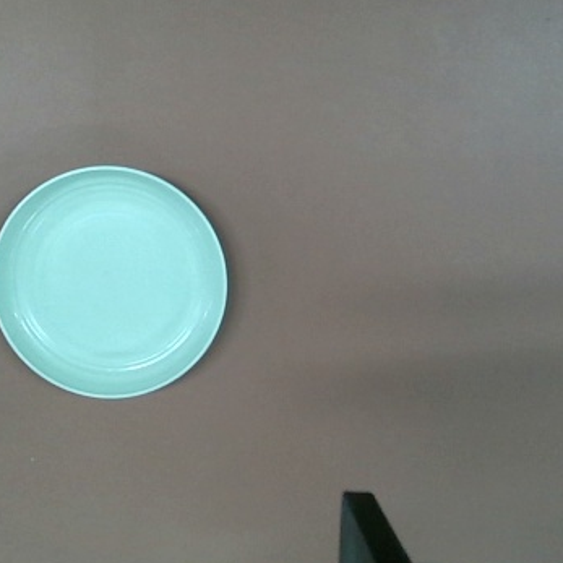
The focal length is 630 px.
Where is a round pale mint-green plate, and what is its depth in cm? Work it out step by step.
Position in the image: (107, 265)
Edges: (108, 166), (108, 398)
Span in pixels = 398 − 166 = 232 px
Real span ≈ 19.9 cm
Depth = focal length × real span ÷ span in pixels = 630 × 19.9 ÷ 232 = 54.0 cm
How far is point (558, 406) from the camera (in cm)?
56.5
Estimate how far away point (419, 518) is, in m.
0.59
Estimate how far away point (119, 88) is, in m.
0.52
